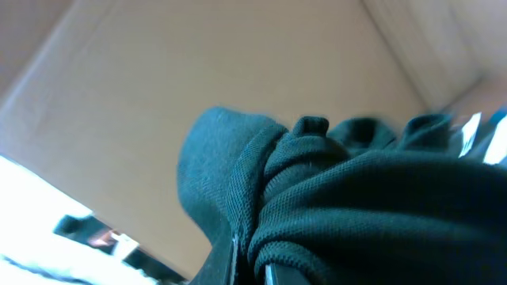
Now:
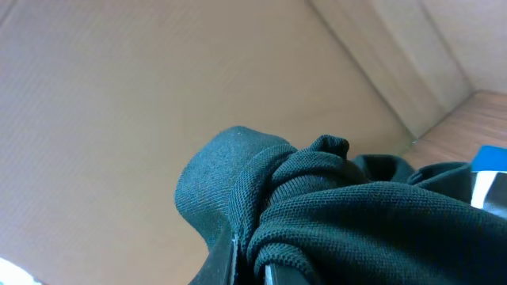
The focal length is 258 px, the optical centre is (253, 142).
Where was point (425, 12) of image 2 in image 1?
[452, 11]
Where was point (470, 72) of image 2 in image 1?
[482, 61]
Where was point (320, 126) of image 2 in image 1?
[359, 100]
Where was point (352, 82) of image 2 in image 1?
[388, 66]
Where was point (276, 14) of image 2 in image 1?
[334, 7]
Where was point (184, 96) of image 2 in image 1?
[254, 70]
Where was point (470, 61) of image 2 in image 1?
[484, 52]
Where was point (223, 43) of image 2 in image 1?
[290, 28]
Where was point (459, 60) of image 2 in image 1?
[474, 51]
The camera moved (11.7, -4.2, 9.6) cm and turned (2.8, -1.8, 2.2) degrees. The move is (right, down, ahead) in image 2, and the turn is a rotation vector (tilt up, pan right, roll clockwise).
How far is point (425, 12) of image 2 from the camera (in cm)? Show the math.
Match in image 1: (452, 11)
Lens distortion: small
With the camera's turn undone = (452, 11) rotated by (-2.8, 1.8, -2.2) degrees = (455, 16)
Shift in x = 455 - 425 = 30 px
Pixels from centre = 455 - 253 = 202 px
Depth = (focal length * move right - pixels from centre * move ahead) / shift = (258 * 11.7 - 202 * 9.6) / 30 = (3018.6 - 1939.2) / 30 = 1079.4 / 30 = 36.0 cm
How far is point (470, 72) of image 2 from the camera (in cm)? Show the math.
Match in image 1: (482, 61)
Lens distortion: small
With the camera's turn undone = (482, 61) rotated by (-2.8, 1.8, -2.2) degrees = (490, 64)
Shift in x = 490 - 470 = 20 px
Pixels from centre = 490 - 253 = 237 px
Depth = (focal length * move right - pixels from centre * move ahead) / shift = (258 * 11.7 - 237 * 9.6) / 20 = (3018.6 - 2275.2) / 20 = 743.4 / 20 = 37.2 cm
